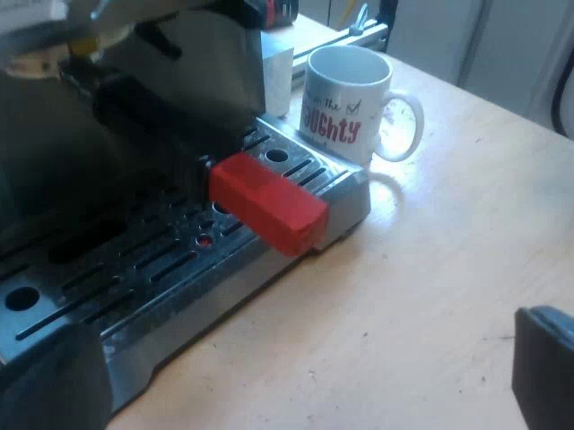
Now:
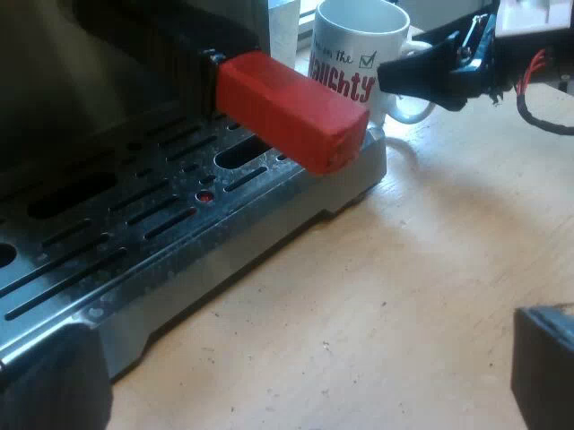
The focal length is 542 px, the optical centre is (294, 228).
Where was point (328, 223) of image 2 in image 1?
[317, 258]
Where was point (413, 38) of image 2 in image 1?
[395, 84]
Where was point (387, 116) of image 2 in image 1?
[373, 154]
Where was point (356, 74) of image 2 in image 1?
[343, 120]
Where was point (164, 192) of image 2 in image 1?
[168, 237]
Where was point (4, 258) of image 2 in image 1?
[29, 300]
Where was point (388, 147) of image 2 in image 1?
[375, 182]
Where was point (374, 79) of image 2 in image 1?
[360, 123]
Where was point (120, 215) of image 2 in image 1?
[129, 260]
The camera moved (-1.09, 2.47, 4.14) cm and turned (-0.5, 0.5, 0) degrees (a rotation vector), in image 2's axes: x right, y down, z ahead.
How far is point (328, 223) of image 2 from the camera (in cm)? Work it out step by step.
In image 1: (317, 258)
Lens distortion: small
Without the rotation = (317, 258) rotated by (0.5, -0.5, 0) degrees = (312, 253)
Parallax in y = 253 - 223 = 30 px
Pixels from centre = 253 - 228 = 25 px
Depth = (focal length * move down - pixels from centre * move ahead) / parallax = (542 * 2.47 - 25 * 4.14) / 30 = (1338.74 - 103.5) / 30 = 1235.24 / 30 = 41.2 cm
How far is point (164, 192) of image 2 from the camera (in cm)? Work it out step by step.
In image 1: (168, 237)
Lens distortion: small
Without the rotation = (168, 237) rotated by (0.5, -0.5, 0) degrees = (163, 232)
Parallax in y = 232 - 192 = 40 px
Pixels from centre = 232 - 228 = 4 px
Depth = (focal length * move down - pixels from centre * move ahead) / parallax = (542 * 2.47 - 4 * 4.14) / 40 = (1338.74 - 16.56) / 40 = 1322.18 / 40 = 33.1 cm
